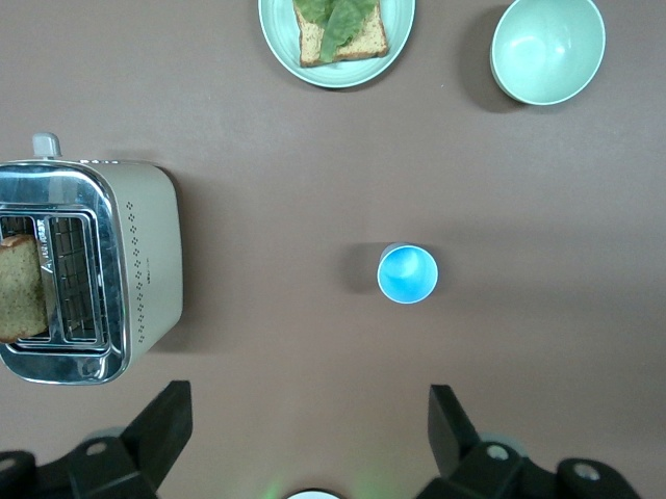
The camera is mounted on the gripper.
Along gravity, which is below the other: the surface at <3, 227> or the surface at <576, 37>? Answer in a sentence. It's the surface at <576, 37>.
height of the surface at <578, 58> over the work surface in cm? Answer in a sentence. It's 3.3 centimeters up.
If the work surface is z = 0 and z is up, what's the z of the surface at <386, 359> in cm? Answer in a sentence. Its height is 0.0 centimeters.
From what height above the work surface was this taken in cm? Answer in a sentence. The camera is at 58.7 centimeters.
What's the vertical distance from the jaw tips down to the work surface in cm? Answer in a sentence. I'd estimate 43.9 centimeters.
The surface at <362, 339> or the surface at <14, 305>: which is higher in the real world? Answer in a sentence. It's the surface at <14, 305>.
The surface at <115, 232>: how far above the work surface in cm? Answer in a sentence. It's 17.6 centimeters up.
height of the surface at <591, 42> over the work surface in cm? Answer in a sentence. Its height is 4.5 centimeters.
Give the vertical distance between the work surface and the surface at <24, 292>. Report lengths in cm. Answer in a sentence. Its height is 18.9 centimeters.
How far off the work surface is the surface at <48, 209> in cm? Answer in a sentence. It's 18.3 centimeters up.
